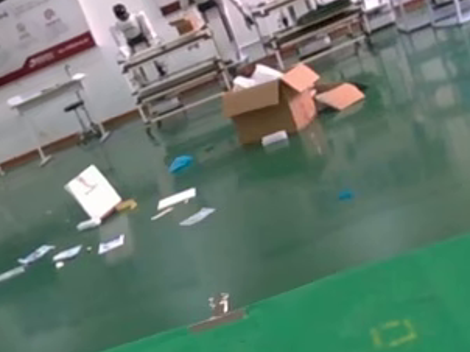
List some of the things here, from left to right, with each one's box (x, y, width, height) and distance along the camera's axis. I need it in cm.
brown cardboard box: [170, 16, 31, 20]; 682.5 cm
brown cardboard box: [223, 64, 96, 81]; 426.3 cm
brown cardboard scrap: [316, 83, 50, 29]; 471.4 cm

